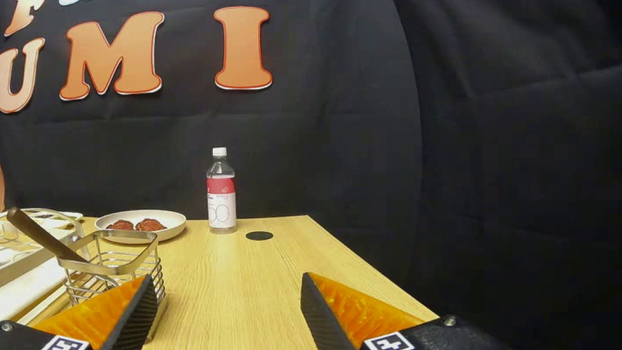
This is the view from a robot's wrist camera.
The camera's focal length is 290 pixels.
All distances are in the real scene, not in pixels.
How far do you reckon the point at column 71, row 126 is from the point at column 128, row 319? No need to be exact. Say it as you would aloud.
Eight hundred thirty-eight millimetres.
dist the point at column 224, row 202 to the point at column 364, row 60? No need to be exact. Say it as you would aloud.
Six hundred twenty-three millimetres.
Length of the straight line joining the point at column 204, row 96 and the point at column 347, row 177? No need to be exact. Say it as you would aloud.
Four hundred eighty-one millimetres.
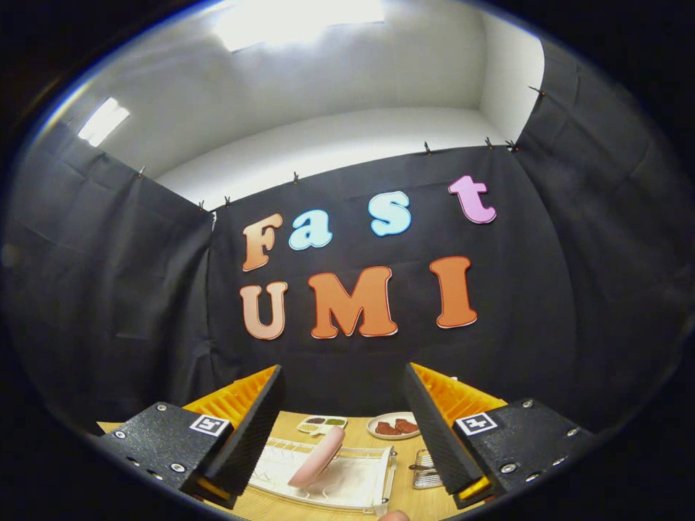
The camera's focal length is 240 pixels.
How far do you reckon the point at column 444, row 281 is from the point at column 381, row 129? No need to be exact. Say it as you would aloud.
One thousand six hundred fifteen millimetres.
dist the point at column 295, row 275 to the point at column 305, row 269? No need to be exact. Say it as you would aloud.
Fifty-five millimetres.
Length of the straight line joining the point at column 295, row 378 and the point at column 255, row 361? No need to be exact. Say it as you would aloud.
Two hundred eighteen millimetres.
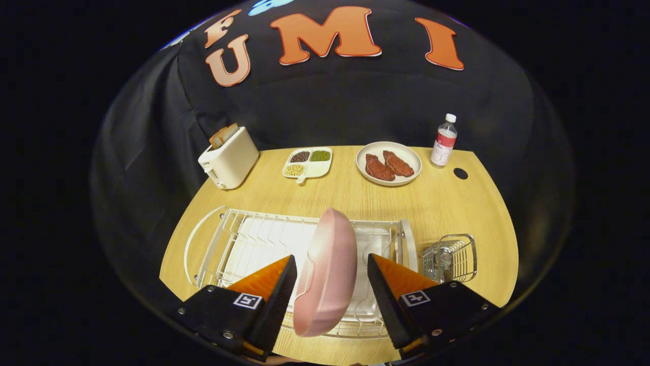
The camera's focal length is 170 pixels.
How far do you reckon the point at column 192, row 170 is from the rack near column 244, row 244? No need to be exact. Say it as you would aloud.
Seven hundred nine millimetres.
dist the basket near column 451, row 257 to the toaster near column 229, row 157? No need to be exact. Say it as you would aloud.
Six hundred twenty-five millimetres.
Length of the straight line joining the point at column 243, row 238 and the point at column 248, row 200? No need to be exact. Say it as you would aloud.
One hundred forty-six millimetres.
